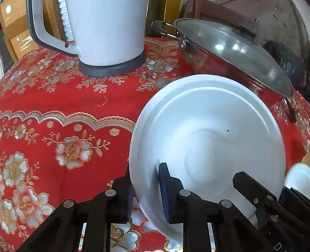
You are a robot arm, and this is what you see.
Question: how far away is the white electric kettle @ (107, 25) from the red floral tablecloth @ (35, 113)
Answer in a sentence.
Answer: A straight line from the red floral tablecloth @ (35, 113) to the white electric kettle @ (107, 25) would be 6.9 inches long.

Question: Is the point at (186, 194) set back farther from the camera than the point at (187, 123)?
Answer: no

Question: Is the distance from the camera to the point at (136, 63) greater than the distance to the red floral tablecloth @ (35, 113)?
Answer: yes

